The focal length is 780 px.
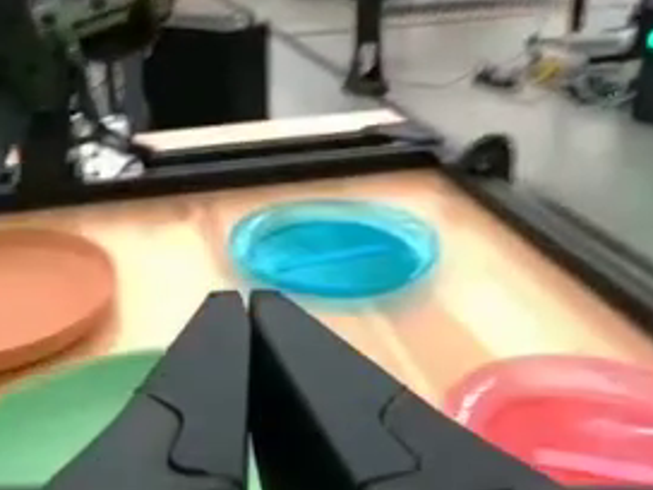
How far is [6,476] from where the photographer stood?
0.369 metres

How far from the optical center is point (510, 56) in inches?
187.25

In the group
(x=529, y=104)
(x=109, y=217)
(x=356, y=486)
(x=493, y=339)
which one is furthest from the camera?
(x=529, y=104)

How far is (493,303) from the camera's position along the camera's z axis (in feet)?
1.854

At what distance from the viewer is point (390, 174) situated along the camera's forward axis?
2.582 feet

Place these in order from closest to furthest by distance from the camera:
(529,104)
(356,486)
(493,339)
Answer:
(356,486) → (493,339) → (529,104)

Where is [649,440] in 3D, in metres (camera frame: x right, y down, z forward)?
(0.160, 0.099, 0.443)

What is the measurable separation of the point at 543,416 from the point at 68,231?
37.4 cm

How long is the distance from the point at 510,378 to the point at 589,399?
0.042 metres

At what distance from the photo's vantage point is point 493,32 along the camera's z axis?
16.777 feet

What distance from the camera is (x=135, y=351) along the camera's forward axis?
48.6cm

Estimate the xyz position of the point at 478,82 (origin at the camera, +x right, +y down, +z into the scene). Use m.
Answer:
(0.823, -0.910, 4.589)

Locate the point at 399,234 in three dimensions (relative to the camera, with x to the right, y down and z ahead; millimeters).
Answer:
(54, -9, 638)

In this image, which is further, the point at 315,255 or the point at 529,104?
the point at 529,104

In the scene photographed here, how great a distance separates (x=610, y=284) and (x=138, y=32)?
38.5 centimetres

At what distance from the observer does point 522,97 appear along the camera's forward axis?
14.777 ft

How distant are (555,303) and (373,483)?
0.528 meters

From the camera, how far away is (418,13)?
17.200ft

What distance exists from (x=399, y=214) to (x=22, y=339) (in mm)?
324

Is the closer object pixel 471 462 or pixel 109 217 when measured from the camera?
pixel 471 462

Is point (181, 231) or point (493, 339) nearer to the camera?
point (493, 339)

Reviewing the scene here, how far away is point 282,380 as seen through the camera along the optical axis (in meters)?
0.081

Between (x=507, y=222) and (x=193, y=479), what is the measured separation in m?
0.642
